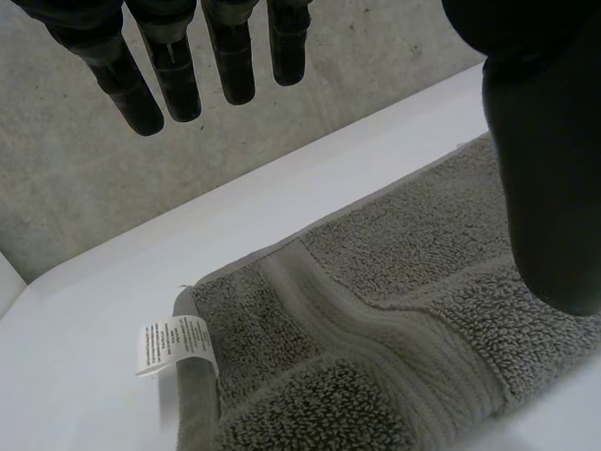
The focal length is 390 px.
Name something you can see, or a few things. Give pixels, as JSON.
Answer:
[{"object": "towel", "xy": [397, 317]}, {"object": "white label", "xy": [176, 345]}]

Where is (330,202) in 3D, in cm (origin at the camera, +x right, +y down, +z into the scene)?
(3.5, -2.8, 46.8)

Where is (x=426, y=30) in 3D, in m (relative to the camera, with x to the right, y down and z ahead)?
(0.234, -0.364, 0.719)

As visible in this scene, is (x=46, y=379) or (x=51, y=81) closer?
(x=46, y=379)

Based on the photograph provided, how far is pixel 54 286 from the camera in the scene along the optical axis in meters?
0.539

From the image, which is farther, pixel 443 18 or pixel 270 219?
pixel 443 18

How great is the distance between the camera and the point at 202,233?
51.6cm

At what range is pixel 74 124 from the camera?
22.57 inches

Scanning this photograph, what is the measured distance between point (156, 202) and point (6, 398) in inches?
14.27

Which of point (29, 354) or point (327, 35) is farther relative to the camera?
point (327, 35)

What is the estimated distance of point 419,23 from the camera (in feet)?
2.332

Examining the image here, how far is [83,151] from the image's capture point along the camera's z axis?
0.587 m

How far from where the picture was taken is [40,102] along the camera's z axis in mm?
552

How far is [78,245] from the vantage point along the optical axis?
621 millimetres

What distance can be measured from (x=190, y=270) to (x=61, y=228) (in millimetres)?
312

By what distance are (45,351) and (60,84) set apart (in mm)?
382

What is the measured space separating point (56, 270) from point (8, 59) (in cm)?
30.6

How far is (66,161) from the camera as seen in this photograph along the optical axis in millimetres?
583
